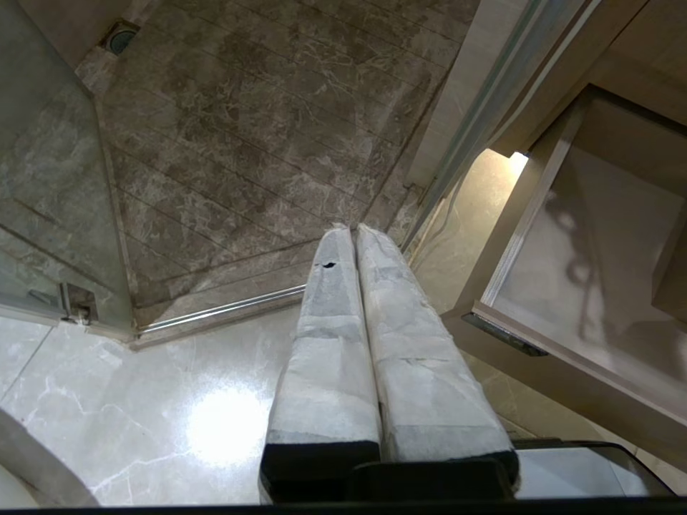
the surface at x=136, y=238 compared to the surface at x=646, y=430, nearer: surface at x=646, y=430
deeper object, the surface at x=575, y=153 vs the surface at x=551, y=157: surface at x=575, y=153
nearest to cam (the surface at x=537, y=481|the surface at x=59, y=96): surface at x=537, y=481
